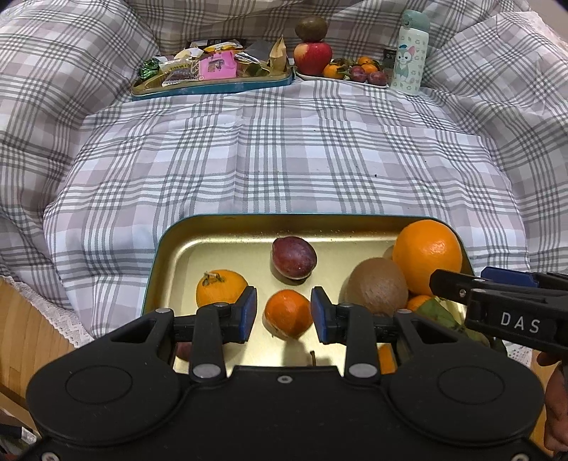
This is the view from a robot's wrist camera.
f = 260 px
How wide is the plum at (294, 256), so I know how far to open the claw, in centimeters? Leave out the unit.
4.1
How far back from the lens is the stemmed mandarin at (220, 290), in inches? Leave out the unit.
7.6
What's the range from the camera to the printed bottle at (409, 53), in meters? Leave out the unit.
0.395
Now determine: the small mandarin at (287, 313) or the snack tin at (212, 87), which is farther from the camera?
snack tin
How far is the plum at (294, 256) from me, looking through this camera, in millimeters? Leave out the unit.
225
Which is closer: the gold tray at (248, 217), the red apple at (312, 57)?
gold tray
